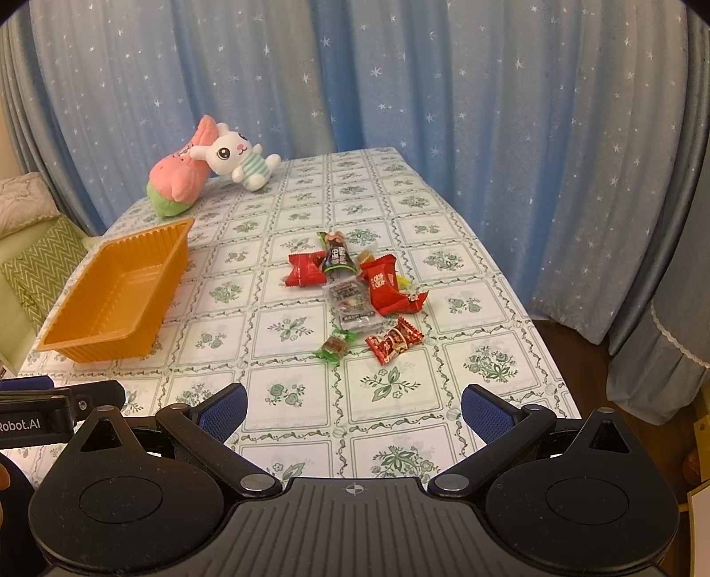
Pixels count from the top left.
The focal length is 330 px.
Q: what is distance of the empty orange plastic tray at (120, 298) to the camera
(in inches) Format: JSON
A: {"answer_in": 18.6}
Q: how far is it the red pouch at (304, 274) to the green candy at (334, 346)
(in inches) Format: JSON
A: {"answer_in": 4.8}
Q: So how far away from us is the red pouch at (304, 274) in this picture (inches)? Format: JSON
A: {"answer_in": 16.4}
